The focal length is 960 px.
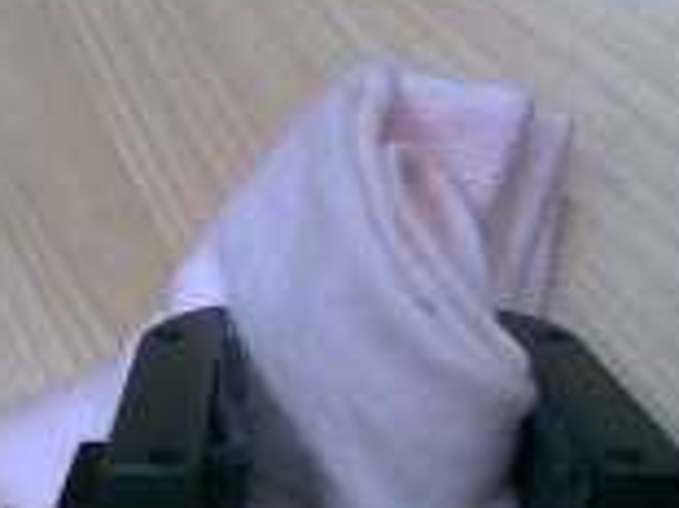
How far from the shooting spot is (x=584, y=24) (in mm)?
138

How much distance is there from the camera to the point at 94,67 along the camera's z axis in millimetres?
156

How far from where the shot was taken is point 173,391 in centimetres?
7.8

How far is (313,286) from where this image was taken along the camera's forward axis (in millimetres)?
89

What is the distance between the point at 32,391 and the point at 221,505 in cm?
6.7

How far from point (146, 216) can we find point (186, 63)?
0.03 m

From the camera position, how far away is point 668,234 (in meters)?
0.12

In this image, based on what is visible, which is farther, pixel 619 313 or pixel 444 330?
pixel 619 313

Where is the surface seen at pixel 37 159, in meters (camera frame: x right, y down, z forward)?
(-0.048, -0.015, 0.150)

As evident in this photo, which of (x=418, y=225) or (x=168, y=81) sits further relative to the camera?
(x=168, y=81)

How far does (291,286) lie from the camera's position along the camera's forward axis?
3.55 inches

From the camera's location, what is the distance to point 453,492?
0.266 feet

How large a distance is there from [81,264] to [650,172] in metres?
0.08

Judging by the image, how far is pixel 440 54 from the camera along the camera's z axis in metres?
0.14

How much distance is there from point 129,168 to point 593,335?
0.237ft

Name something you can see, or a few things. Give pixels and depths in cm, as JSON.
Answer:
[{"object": "rolled pale pink sock", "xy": [413, 212], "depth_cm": 9.3}]

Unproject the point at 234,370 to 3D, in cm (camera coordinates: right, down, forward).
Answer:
(-1.0, 1.1, 9.0)

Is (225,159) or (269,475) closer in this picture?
(269,475)
